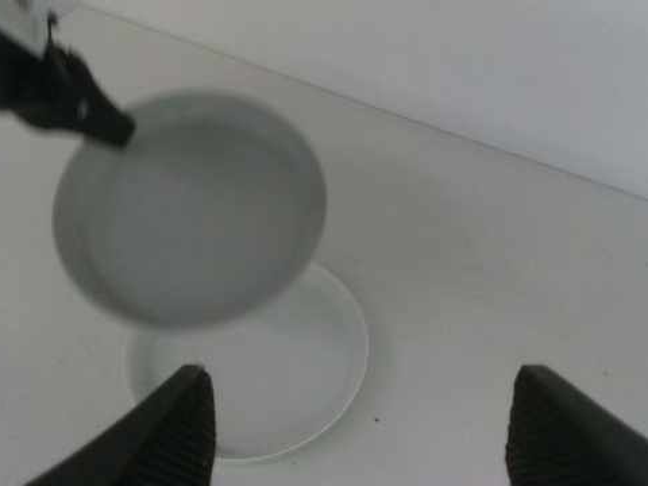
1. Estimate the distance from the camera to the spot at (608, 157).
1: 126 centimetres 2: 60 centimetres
2
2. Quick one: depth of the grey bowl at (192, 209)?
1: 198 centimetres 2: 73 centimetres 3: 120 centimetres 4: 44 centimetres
4
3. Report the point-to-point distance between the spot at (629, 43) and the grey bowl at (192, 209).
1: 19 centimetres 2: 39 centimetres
2
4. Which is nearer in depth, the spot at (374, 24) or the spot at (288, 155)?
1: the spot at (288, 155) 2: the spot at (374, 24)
1
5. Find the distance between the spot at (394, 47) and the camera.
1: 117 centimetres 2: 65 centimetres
2
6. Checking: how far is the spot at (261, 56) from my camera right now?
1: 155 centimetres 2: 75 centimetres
2
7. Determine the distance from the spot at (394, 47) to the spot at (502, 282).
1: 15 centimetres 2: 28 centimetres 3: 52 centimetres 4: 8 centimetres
2
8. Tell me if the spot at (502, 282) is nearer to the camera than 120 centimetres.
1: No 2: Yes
2
